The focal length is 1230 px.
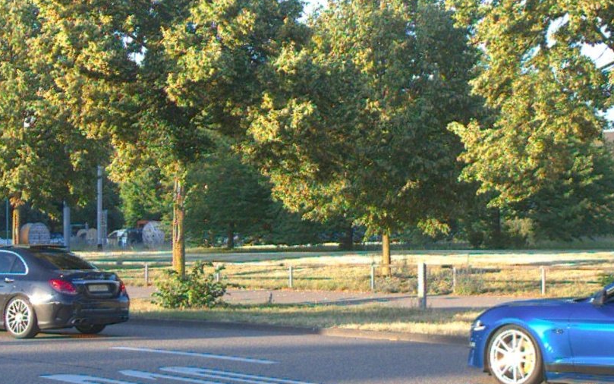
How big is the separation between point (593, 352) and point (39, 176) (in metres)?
26.7

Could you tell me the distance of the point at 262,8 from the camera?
84.7 feet

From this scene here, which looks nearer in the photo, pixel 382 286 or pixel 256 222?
pixel 382 286

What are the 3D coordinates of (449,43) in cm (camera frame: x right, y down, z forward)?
(358, -356, 3148)

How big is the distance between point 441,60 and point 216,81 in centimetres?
893

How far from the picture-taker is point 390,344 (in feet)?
58.2

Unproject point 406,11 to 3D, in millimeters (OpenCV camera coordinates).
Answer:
(2498, -4363, 31607)

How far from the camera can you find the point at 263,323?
846 inches

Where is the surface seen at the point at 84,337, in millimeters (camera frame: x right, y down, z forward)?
(-3438, 2148, 18739)

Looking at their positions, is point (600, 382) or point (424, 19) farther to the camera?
point (424, 19)

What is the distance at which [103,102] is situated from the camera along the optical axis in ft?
84.4

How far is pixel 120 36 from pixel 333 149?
197 inches

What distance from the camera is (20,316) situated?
1928 centimetres

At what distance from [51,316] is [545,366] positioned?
8.64 m

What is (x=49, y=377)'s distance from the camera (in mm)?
13120

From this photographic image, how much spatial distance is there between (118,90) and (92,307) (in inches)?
331

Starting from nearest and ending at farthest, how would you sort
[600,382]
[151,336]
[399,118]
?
[600,382] < [151,336] < [399,118]

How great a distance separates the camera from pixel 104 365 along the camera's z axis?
14.6 metres

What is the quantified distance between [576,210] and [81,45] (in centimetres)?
3743

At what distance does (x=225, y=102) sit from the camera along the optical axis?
89.1 ft

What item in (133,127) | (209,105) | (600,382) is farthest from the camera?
(133,127)

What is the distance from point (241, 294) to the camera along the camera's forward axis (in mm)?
29401
